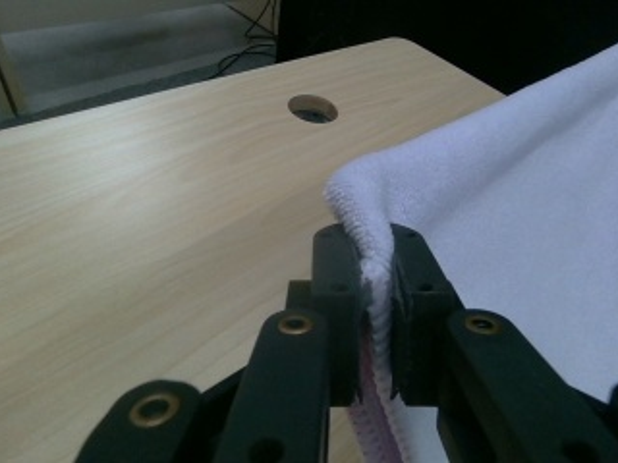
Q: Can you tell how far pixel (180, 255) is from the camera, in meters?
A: around 0.267 m
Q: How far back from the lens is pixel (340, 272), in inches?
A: around 3.5 in
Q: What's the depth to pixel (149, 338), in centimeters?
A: around 22.9 cm
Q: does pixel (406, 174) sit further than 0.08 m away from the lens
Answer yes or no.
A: yes
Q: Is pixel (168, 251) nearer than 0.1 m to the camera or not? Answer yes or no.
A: no
